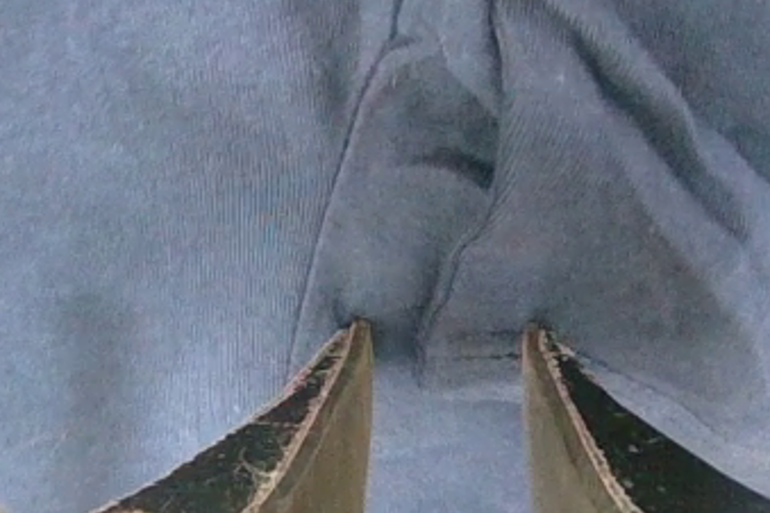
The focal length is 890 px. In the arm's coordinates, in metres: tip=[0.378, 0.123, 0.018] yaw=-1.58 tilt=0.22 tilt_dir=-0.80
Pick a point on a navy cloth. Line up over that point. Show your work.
Navy cloth: at (721, 30)
Where the gripper would land: (443, 338)
Gap right in the picture ≈ 0.040 m
Gap up in the picture ≈ 0.053 m
Picture right, in the arm's axes = (cos(yaw), sin(yaw)) = (cos(-1.58), sin(-1.58)) = (-0.009, -1.000)
Picture up, in the arm's axes = (-sin(yaw), cos(yaw)) = (1.000, -0.009)
Move = gap right × picture right + gap up × picture up = 0.040 × (-0.009, -1.000) + 0.053 × (1.000, -0.009) = (0.053, -0.040) m
Goal = tip + move = (0.378, 0.123) + (0.053, -0.040) = (0.431, 0.083) m
Length of the move = √(0.053² + (-0.040)²) = 0.066 m
Lined up already (within 0.02 m)? 0.066 ≥ 0.02, so no
